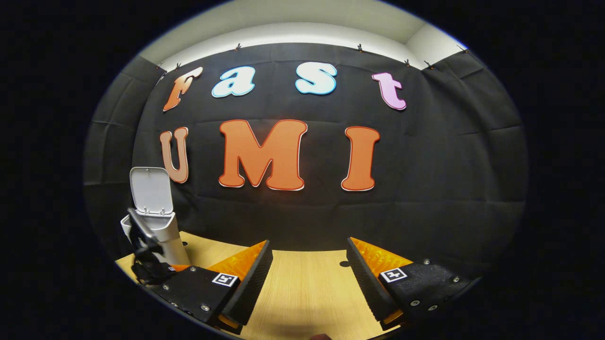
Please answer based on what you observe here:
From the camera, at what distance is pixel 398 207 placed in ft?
1.967

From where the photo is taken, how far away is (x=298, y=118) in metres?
0.548

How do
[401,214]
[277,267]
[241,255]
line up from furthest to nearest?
[401,214]
[277,267]
[241,255]

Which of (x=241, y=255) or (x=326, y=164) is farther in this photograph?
(x=326, y=164)

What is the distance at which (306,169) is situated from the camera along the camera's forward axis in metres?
0.565

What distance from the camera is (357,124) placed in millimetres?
563

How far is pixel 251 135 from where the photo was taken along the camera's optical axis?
54.0cm

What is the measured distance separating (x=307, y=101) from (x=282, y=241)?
0.687 m

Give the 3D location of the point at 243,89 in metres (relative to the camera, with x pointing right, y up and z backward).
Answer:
(-0.266, 0.425, -0.534)

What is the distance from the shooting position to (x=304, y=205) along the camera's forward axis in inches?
22.92

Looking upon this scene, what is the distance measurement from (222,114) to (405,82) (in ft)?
3.239

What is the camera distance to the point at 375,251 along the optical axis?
10.1 centimetres

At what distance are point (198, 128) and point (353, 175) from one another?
71.7cm

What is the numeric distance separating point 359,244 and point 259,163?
0.497 meters

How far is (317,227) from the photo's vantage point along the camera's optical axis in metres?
0.601

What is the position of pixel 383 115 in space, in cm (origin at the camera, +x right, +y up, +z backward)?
(35.9, 30.0, -56.8)

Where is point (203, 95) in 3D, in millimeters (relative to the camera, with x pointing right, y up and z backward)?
(-492, 437, -524)

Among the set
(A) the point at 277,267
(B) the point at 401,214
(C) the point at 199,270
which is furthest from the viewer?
(B) the point at 401,214

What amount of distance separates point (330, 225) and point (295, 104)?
1.903 ft

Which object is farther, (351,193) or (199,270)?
(351,193)

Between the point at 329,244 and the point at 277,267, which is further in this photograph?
the point at 329,244

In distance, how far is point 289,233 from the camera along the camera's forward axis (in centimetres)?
60.3

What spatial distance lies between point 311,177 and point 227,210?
39.7cm
